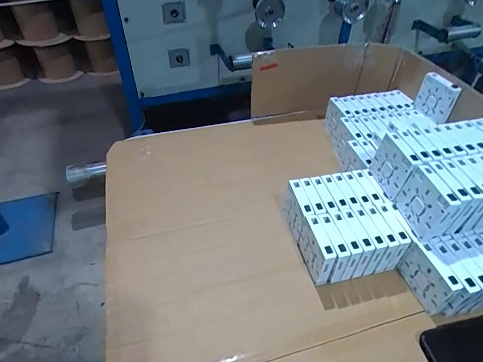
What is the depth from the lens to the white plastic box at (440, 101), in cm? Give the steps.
Edge pixels: (445, 78), (426, 116)
Real size across the line of sight ≈ 9.4 cm
Size in pixels = sqrt((445 - 426)^2 + (116 - 78)^2) = 42 px
Focal length ≈ 330 px
Depth = focal length * real size / size in pixels = 330 * 9.4 / 42 = 73.9 cm
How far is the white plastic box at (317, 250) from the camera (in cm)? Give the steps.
Edge pixels: (304, 220), (328, 278)
Real size across the line of sight ≈ 10.6 cm
Size in pixels = sqrt((328 - 304)^2 + (278 - 220)^2) = 63 px
Depth = focal length * real size / size in pixels = 330 * 10.6 / 63 = 55.5 cm
